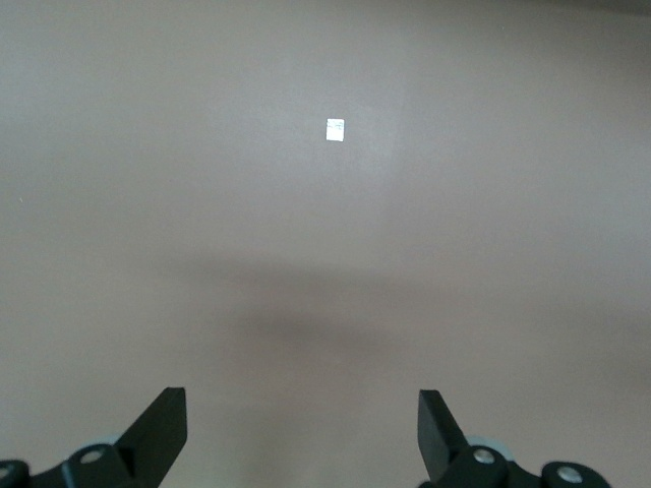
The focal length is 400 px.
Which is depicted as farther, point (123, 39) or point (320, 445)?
point (320, 445)

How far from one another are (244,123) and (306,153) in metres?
0.099

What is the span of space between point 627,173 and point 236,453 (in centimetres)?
74.9

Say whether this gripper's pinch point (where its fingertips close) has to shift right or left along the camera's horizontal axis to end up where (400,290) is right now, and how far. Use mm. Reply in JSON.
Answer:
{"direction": "right", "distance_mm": 120}

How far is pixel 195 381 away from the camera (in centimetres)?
63.1

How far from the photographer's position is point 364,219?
0.588m

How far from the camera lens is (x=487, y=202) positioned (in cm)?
58.2

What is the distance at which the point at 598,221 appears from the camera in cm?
58.5

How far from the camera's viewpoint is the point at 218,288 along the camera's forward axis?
0.607 metres

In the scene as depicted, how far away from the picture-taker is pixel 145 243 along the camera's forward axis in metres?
0.597

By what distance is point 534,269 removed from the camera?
598mm

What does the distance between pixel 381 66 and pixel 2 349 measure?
2.401 ft

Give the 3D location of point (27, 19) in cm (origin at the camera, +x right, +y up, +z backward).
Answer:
(-42.0, 31.9, -54.8)

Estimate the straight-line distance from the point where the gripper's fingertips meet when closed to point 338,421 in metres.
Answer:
0.524

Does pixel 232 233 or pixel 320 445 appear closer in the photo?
pixel 232 233

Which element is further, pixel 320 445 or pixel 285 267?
pixel 320 445

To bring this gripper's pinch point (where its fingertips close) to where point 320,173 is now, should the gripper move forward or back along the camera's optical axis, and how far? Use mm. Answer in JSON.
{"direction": "forward", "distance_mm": 413}

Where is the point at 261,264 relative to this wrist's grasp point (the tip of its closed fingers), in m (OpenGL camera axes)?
(-0.091, 0.037, -0.436)

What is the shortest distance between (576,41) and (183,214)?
24.12 inches

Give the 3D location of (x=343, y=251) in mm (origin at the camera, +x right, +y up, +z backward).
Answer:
(22, -5, -596)

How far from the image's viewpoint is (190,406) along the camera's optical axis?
63.8cm

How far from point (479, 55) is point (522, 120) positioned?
11.1cm

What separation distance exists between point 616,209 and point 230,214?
57.6 cm

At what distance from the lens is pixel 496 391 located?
62.9 cm

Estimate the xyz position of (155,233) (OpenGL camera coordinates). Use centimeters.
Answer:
(-26.2, 2.3, -59.4)
